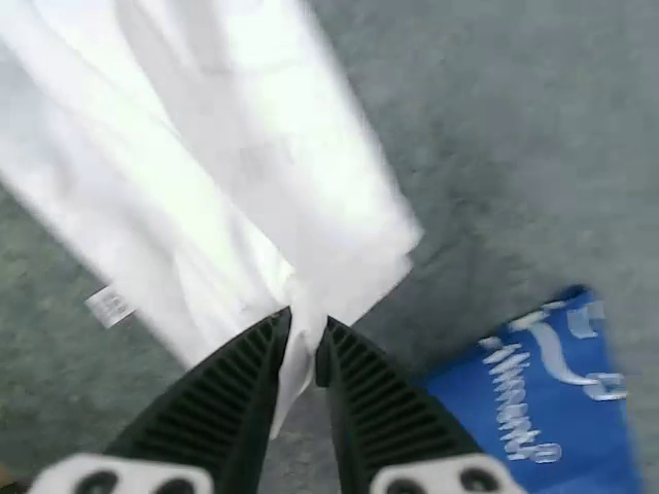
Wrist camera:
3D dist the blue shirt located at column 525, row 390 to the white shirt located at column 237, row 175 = 187 millimetres.
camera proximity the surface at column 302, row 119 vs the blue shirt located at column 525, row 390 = The surface at column 302, row 119.
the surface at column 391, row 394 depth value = 99 millimetres.
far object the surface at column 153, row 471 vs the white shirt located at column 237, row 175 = The white shirt located at column 237, row 175.
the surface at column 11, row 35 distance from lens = 162 millimetres.
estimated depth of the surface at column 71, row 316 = 194 millimetres.
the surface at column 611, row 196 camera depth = 281 millimetres.
